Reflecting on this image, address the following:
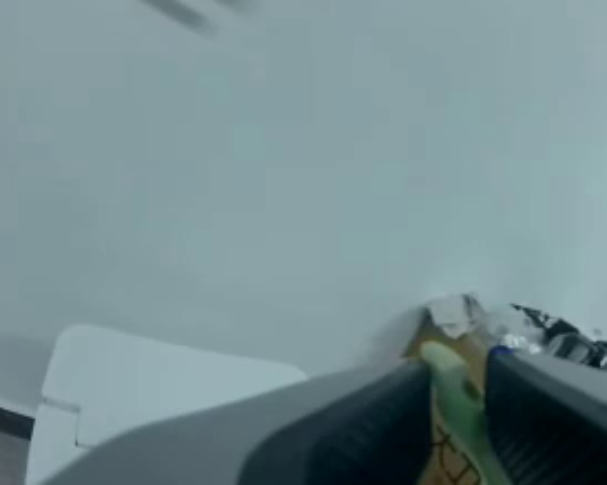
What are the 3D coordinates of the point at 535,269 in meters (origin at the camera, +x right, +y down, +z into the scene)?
(0.730, 0.109, 0.905)

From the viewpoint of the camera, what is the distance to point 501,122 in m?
0.62

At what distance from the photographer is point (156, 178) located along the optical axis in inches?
21.53

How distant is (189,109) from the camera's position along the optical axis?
0.51 metres

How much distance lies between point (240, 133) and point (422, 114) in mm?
331

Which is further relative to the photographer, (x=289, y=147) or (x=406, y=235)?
(x=406, y=235)

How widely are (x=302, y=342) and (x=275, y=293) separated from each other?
0.15 m

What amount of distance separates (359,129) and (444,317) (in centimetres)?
49.0

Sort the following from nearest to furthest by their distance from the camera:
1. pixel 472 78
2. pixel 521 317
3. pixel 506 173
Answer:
pixel 472 78
pixel 506 173
pixel 521 317

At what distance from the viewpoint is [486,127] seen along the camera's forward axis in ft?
2.04

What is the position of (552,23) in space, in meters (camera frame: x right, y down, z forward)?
(0.536, -0.522, 0.520)

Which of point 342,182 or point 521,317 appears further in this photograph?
point 521,317

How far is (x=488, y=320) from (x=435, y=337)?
0.485ft

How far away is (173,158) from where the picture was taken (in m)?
0.54

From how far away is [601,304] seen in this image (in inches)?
48.70

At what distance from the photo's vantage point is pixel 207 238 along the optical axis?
0.61m

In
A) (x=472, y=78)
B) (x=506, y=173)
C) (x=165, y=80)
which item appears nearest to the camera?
(x=165, y=80)

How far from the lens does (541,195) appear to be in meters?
0.76

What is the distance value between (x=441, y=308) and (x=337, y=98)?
0.56m

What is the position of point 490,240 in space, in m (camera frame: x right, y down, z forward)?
(0.481, 0.004, 0.782)

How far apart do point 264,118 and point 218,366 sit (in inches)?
15.81

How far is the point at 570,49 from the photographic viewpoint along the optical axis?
22.05 inches

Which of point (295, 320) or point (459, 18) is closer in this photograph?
point (459, 18)
